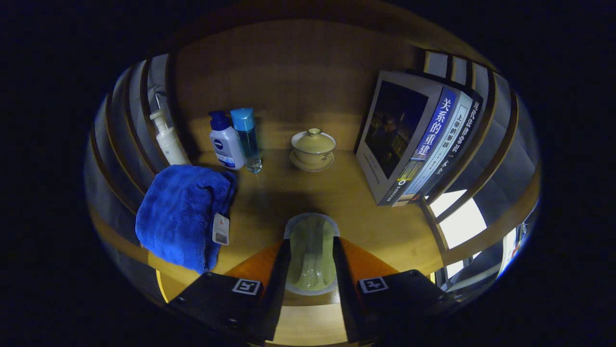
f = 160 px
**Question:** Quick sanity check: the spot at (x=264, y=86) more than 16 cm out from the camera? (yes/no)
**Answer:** yes

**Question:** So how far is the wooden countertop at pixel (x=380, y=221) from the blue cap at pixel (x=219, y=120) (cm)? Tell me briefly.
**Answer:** They're about 34.8 cm apart.

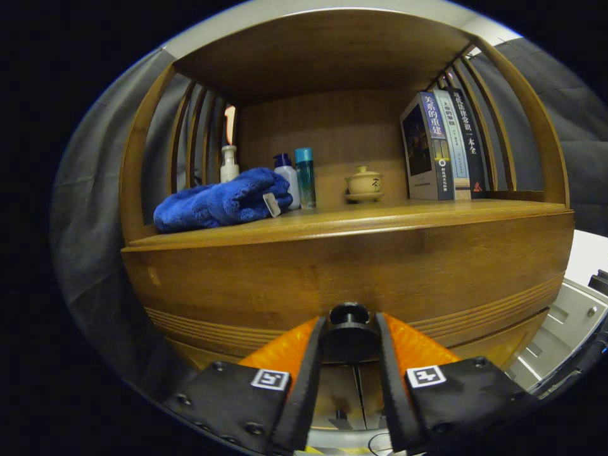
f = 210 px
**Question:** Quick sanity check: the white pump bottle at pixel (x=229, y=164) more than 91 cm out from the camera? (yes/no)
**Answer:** no

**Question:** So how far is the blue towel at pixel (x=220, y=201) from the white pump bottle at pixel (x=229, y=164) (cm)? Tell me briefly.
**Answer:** They're about 28.2 cm apart.

